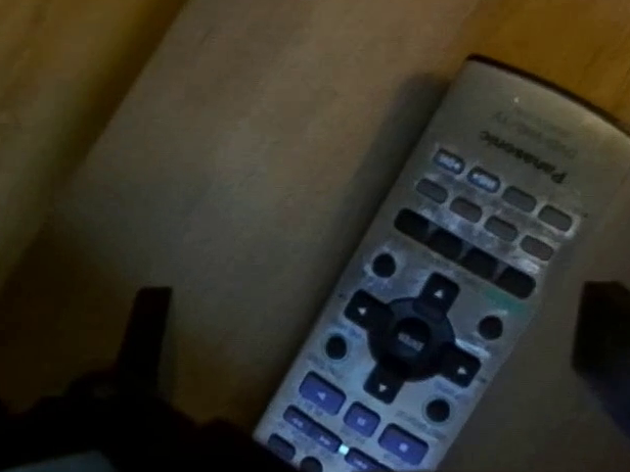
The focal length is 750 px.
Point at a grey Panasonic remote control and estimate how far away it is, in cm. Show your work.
Position in the image: (523, 157)
Edge pixels: (363, 239), (522, 331)
Apparent size = sqrt((522 - 363)^2 + (331 - 239)^2) = 184 px
Actual size: about 4.8 cm
Depth = focal length * actual size / apparent size = 750 * 4.8 / 184 = 19.6 cm
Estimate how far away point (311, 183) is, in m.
0.23
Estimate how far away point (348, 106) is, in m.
0.23
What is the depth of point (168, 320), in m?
0.14
